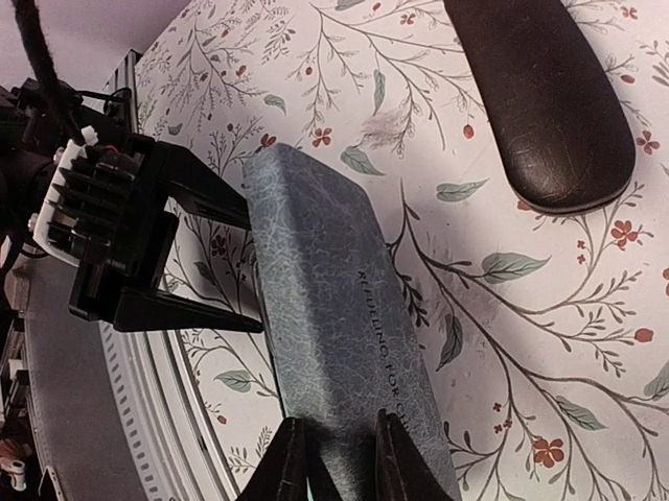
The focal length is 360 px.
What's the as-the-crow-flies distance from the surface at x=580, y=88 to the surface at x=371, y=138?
12 centimeters
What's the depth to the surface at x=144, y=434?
25 centimeters
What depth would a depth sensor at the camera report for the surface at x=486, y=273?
15 centimeters
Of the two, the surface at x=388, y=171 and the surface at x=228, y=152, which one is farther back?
The surface at x=228, y=152
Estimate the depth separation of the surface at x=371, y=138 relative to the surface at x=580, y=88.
8 centimeters
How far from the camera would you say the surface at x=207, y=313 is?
17 centimeters
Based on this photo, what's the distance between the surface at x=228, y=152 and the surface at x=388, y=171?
13 centimeters
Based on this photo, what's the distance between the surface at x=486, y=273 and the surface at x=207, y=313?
14 centimeters
